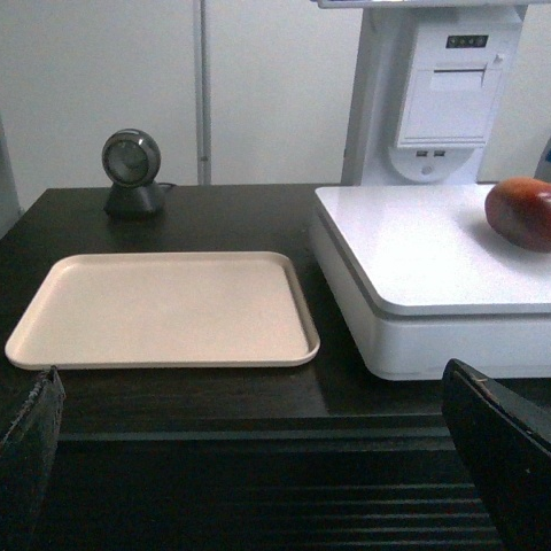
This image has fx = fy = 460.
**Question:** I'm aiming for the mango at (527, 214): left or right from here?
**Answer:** right

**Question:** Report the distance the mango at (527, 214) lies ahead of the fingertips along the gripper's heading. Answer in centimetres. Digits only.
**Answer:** 30.0

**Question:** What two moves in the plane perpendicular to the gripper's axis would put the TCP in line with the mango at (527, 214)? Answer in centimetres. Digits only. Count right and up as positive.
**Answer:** (27.2, -8.1)

